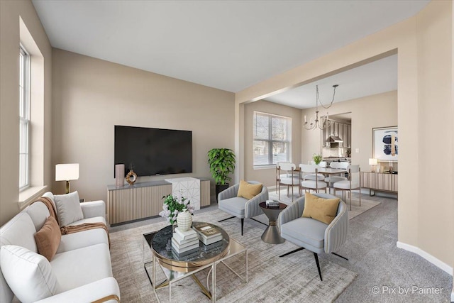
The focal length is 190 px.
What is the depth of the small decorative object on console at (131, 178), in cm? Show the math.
Endpoints: (135, 173), (127, 183)
Real size ≈ 24.9 cm
Apparent size = sqrt((135 - 127)^2 + (183 - 173)^2) = 13 px
Distance = focal length * real size / apparent size = 190 * 24.9 / 13 = 363.9 cm
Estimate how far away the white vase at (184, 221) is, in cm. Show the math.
Endpoints: (184, 210), (184, 231)
Real size ≈ 20.9 cm
Apparent size = 231 - 210 = 21 px
Distance = focal length * real size / apparent size = 190 * 20.9 / 21 = 189.1 cm
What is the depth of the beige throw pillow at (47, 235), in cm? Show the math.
Endpoints: (58, 224), (37, 252)
Real size ≈ 29.3 cm
Apparent size = sqrt((58 - 37)^2 + (252 - 224)^2) = 35 px
Distance = focal length * real size / apparent size = 190 * 29.3 / 35 = 159.1 cm
